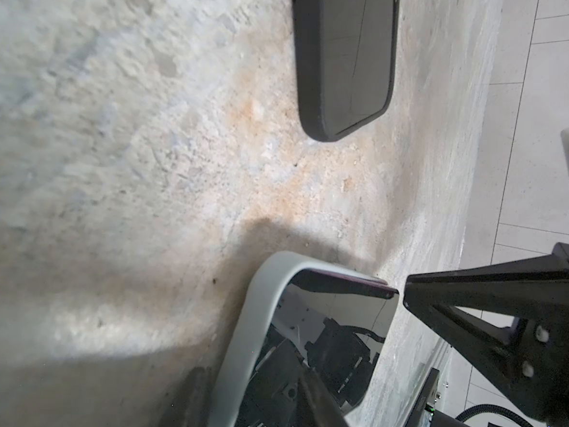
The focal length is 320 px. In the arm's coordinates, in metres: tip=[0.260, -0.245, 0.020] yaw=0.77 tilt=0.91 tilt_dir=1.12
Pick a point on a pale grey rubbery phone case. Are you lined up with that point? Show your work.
Pale grey rubbery phone case: at (248, 330)
Spot straight below the gripper: (246, 382)
Gap right in the image ≈ 0.005 m
Gap up in the image ≈ 0.012 m
Image right, in the arm's axes = (cos(yaw), sin(yaw)) = (cos(0.77), sin(0.77)) = (0.718, 0.696)
Image up, in the arm's axes = (-sin(yaw), cos(yaw)) = (-0.696, 0.718)
Move = gap right * image right + gap up * image up = 0.005 * (0.718, 0.696) + 0.012 * (-0.696, 0.718) = (-0.005, 0.012) m
Target = tip + move = (0.260, -0.245) + (-0.005, 0.012) = (0.255, -0.233) m
Length of the move = sqrt((-0.005)^2 + 0.012^2) = 0.013 m
Lined up (within 0.02 m)? 0.013 < 0.02, so yes
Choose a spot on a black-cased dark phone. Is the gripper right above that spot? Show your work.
Black-cased dark phone: at (346, 16)
Spot straight below the gripper: (246, 382)
Gap right in the image ≈ 0.054 m
Gap up in the image ≈ 0.106 m
Image right, in the arm's axes = (cos(yaw), sin(yaw)) = (cos(0.77), sin(0.77)) = (0.718, 0.696)
Image up, in the arm's axes = (-sin(yaw), cos(yaw)) = (-0.696, 0.718)
Move = gap right * image right + gap up * image up = 0.054 * (0.718, 0.696) + 0.106 * (-0.696, 0.718) = (-0.035, 0.114) m
Target = tip + move = (0.260, -0.245) + (-0.035, 0.114) = (0.225, -0.131) m
Length of the move = sqrt((-0.035)^2 + 0.114^2) = 0.119 m
Lined up (within 0.02 m)? 0.119 >= 0.02, so no
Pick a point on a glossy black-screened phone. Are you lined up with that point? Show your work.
Glossy black-screened phone: at (334, 315)
Spot straight below the gripper: (246, 382)
Gap right in the image ≈ 0.050 m
Gap up in the image ≈ -0.001 m
Image right, in the arm's axes = (cos(yaw), sin(yaw)) = (cos(0.77), sin(0.77)) = (0.718, 0.696)
Image up, in the arm's axes = (-sin(yaw), cos(yaw)) = (-0.696, 0.718)
Move = gap right * image right + gap up * image up = 0.050 * (0.718, 0.696) + (-0.001) * (-0.696, 0.718) = (0.037, 0.034) m
Target = tip + move = (0.260, -0.245) + (0.037, 0.034) = (0.297, -0.211) m
Length of the move = sqrt(0.037^2 + 0.034^2) = 0.050 m
Lined up (within 0.02 m)? 0.050 >= 0.02, so no
